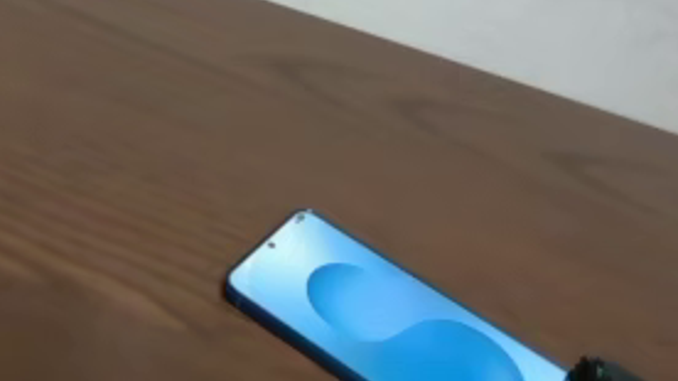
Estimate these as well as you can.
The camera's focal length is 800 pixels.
less depth (the spot at pixel 568,18 vs the spot at pixel 79,97): spot at pixel 79,97
closer to camera (the spot at pixel 580,6 vs the spot at pixel 318,313): spot at pixel 318,313
depth difference (the spot at pixel 352,94 farther than the spot at pixel 1,274) (cm): 21.9
the spot at pixel 153,340 range from camera (cm): 31.3
